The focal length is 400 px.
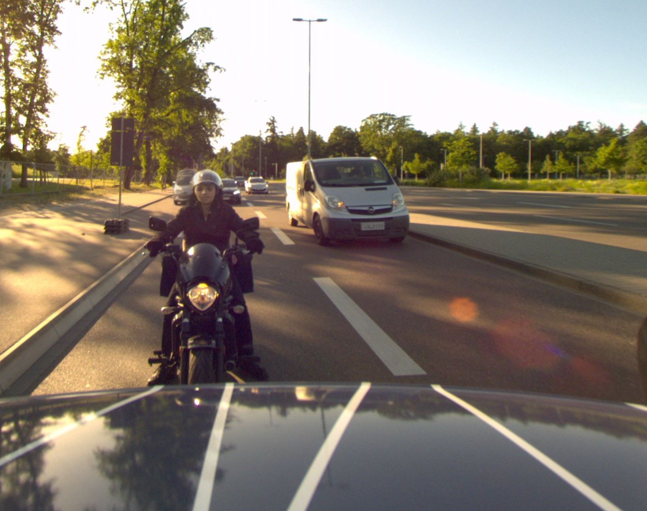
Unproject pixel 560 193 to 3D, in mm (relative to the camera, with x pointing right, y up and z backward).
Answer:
(15125, 4403, -30740)

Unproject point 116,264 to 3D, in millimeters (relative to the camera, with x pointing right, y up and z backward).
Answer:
(-3671, -210, -6676)

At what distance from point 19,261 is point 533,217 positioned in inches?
627

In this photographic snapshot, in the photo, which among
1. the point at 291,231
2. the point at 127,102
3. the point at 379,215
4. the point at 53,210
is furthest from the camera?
the point at 127,102

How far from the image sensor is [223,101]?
4373 centimetres

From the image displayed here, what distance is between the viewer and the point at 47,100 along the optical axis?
23703 mm

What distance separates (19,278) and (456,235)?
927 centimetres

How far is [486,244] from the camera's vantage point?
9.28 metres

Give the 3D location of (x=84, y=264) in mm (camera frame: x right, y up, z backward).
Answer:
(-4183, -227, -6493)

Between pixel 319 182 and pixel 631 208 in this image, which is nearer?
pixel 319 182

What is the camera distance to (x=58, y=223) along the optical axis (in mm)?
11351

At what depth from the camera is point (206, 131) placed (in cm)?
6820

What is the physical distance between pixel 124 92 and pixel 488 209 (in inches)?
1214

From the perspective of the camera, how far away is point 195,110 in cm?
4511

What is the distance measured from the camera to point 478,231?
11.3 meters

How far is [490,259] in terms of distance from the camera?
7891mm

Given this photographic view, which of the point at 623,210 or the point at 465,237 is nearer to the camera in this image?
the point at 465,237

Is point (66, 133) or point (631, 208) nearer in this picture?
point (631, 208)

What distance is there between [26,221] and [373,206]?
10736mm

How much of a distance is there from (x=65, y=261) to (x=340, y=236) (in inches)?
210

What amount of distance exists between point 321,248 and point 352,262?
119cm

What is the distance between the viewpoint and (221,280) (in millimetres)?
2742

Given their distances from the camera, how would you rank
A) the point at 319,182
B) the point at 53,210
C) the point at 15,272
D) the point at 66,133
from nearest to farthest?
1. the point at 15,272
2. the point at 319,182
3. the point at 53,210
4. the point at 66,133
